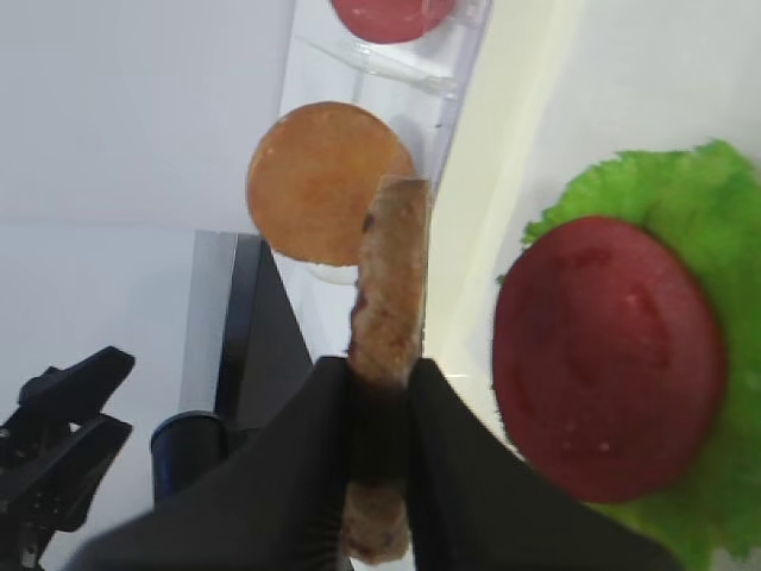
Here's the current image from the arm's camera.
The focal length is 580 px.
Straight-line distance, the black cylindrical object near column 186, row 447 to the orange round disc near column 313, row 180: 25 centimeters.
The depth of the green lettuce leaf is 14 centimeters.
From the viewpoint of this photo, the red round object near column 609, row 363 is 16 centimeters away.
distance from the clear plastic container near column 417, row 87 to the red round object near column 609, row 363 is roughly 24 centimeters
